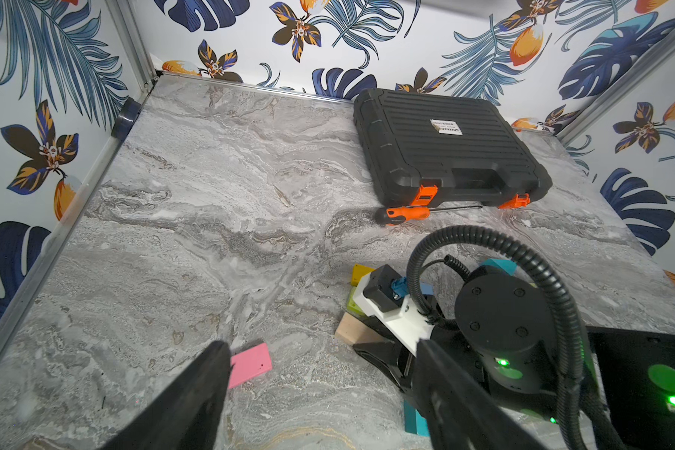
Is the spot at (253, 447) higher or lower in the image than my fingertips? lower
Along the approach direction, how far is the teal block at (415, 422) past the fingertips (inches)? approximately 3.8 inches
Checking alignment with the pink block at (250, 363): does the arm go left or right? left
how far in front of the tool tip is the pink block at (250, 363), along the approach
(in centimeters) approximately 13.1 centimeters
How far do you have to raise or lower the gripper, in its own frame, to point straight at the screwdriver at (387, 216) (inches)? down 4.6 inches
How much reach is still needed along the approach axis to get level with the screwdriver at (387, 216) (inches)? approximately 13.0 inches
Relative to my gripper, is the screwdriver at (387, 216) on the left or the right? right
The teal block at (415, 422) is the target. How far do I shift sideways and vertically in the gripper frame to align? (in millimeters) right 108 millimeters, then down 250 millimeters
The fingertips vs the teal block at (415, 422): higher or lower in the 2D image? higher
